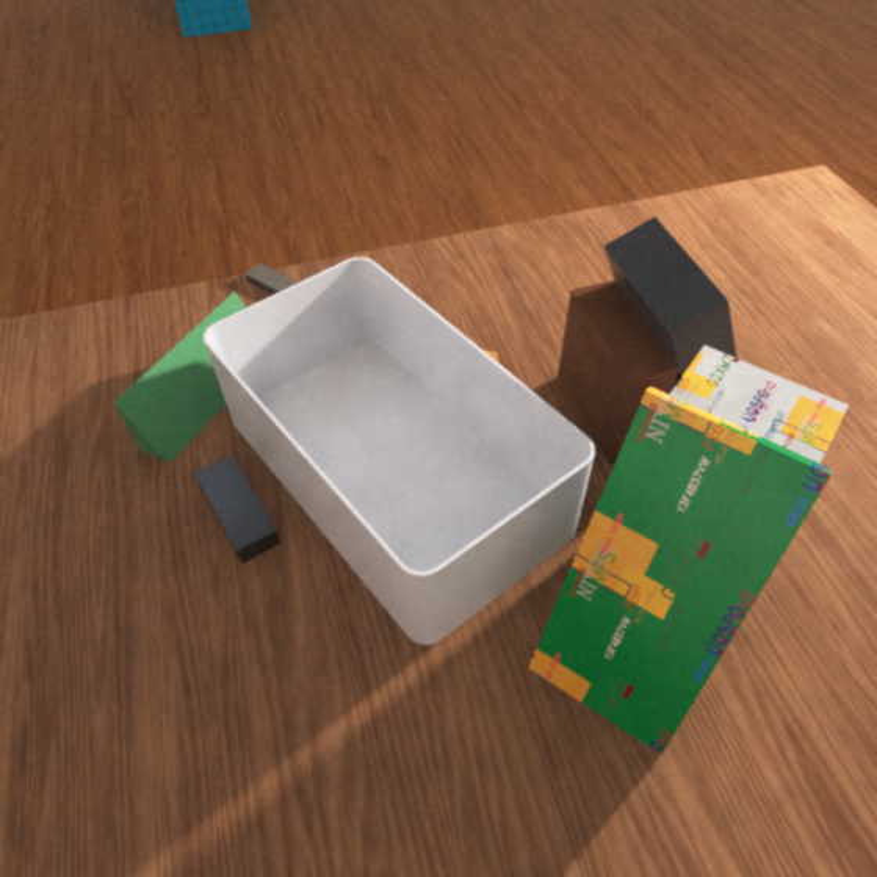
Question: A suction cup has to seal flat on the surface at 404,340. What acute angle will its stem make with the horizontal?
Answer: ~0°

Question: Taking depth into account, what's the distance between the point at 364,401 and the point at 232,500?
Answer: ~149 millimetres

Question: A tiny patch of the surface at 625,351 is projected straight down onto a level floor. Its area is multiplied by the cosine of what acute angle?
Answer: ~1°

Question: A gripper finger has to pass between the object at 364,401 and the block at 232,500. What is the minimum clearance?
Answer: ~22 millimetres

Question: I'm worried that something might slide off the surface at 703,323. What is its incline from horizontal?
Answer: ~89°

